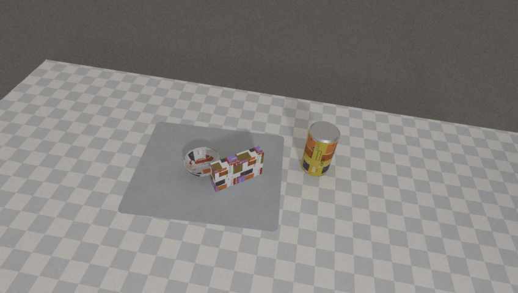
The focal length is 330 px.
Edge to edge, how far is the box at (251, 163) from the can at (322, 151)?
approximately 9.7 cm
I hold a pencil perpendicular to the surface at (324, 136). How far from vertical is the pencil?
approximately 1°
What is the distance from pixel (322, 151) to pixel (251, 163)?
approximately 15.5 cm
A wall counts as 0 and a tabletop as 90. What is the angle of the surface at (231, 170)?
approximately 0°
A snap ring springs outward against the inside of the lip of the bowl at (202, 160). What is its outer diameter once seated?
approximately 7.8 cm
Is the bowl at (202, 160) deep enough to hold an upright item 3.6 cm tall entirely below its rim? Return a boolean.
false
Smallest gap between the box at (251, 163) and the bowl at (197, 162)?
approximately 0.8 cm
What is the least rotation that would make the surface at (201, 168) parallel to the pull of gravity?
approximately 90°
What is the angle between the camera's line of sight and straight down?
approximately 43°
